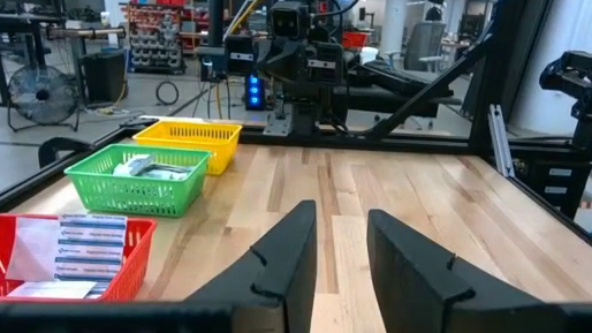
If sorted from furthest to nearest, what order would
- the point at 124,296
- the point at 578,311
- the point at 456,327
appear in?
the point at 124,296 → the point at 456,327 → the point at 578,311

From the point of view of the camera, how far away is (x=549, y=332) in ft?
0.121

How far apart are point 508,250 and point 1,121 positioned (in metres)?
3.000

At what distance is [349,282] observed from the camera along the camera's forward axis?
13.52 inches

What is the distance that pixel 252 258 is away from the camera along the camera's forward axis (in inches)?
2.94

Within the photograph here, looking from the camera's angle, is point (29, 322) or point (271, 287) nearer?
point (29, 322)

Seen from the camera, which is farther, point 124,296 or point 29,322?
point 124,296

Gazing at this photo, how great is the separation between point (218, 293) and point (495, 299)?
0.146ft

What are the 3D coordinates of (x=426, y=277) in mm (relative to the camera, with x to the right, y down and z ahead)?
(24, 20, 67)

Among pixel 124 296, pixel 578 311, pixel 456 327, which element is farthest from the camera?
pixel 124 296

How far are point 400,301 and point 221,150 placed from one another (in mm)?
470

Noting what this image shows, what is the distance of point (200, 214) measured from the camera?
0.434 m

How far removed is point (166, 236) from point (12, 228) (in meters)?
0.131

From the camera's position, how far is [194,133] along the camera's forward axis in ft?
1.981

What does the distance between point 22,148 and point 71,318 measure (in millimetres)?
2566

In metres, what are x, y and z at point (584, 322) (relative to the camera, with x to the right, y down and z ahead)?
(0.027, 0.015, 0.034)

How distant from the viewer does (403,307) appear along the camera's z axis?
3.07 inches

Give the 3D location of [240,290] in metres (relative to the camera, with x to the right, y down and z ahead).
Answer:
(-0.009, 0.020, 0.061)

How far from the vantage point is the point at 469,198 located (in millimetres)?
478

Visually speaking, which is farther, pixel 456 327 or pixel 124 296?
pixel 124 296

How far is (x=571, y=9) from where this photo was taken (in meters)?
1.958

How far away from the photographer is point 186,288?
1.069 feet

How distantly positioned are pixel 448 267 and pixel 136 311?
5.5 centimetres
